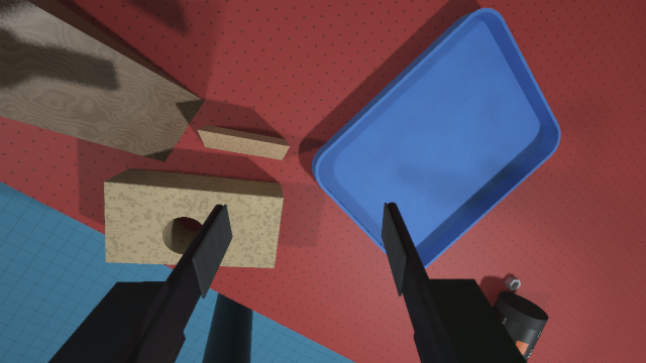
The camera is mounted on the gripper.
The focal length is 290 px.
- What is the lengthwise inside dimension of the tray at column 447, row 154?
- 23.2cm.
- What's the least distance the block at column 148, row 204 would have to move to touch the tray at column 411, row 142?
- 3.5cm.
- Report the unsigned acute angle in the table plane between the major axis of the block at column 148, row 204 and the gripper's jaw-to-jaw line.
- 10 degrees.
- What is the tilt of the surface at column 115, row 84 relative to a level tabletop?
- 45 degrees.
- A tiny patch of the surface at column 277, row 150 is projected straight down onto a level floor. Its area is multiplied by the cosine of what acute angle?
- 65 degrees.
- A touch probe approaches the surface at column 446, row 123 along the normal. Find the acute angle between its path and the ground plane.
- 90 degrees.
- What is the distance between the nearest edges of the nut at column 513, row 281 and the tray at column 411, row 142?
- 12.6cm.
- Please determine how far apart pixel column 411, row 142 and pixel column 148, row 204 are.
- 25.6cm.
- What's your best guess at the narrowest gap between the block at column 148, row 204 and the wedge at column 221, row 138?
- 2.5cm.
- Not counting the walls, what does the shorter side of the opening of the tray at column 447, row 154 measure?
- 18.0cm.
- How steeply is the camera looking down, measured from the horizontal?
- 71 degrees.
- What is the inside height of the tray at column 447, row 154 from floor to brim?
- 1.8cm.
